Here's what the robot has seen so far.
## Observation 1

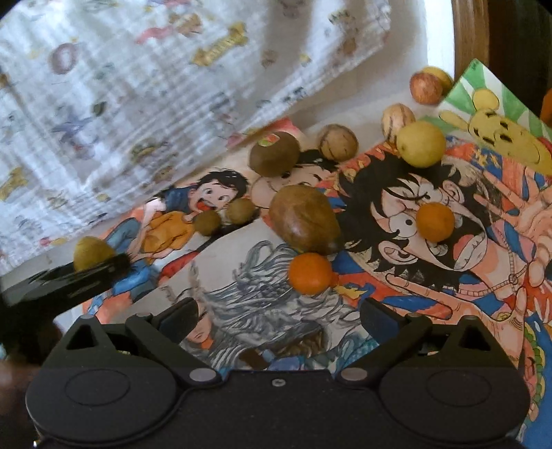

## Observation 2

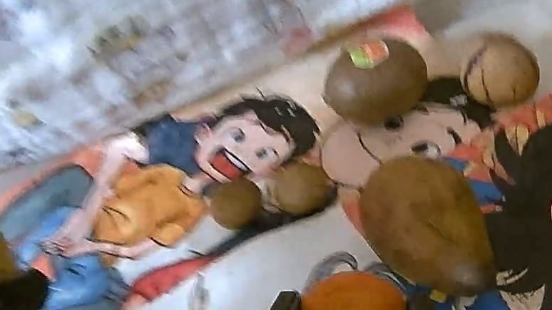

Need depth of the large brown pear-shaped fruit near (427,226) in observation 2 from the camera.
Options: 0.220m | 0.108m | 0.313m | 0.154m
0.220m
